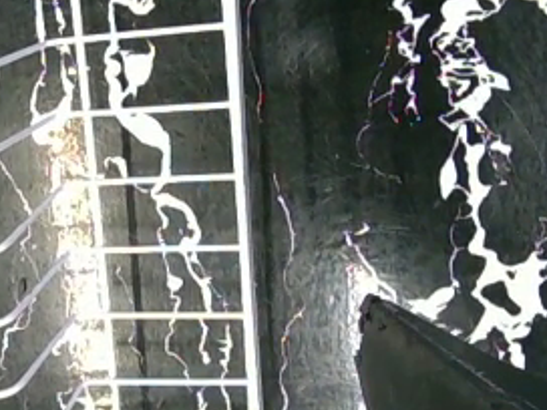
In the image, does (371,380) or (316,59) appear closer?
(371,380)

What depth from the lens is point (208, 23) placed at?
0.335 m

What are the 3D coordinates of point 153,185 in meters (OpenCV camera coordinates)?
(-0.054, -0.008, 0.350)

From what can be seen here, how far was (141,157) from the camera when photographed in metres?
0.348

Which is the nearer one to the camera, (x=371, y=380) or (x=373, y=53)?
(x=371, y=380)

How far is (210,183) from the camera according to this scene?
0.347m

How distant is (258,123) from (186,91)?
0.034 metres

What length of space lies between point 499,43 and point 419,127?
0.144 feet

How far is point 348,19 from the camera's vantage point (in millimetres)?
330

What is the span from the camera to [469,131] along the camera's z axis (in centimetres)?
33.4

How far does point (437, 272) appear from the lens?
1.136ft

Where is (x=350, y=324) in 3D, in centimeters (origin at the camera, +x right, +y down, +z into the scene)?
(3.2, 5.2, 35.4)

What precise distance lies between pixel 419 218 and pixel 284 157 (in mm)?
61

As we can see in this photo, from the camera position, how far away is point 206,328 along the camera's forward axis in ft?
1.182

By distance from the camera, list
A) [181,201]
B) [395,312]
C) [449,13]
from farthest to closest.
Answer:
[181,201] > [449,13] > [395,312]

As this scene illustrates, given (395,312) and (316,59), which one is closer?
(395,312)

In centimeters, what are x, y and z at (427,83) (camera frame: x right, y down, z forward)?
(6.0, -4.9, 33.2)

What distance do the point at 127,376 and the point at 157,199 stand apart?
88 mm

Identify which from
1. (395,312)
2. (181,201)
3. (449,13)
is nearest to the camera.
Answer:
(395,312)

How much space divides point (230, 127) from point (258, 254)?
0.057 m

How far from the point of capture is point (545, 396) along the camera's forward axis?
0.333ft

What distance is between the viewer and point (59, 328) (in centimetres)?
36.8

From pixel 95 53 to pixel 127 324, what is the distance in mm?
126
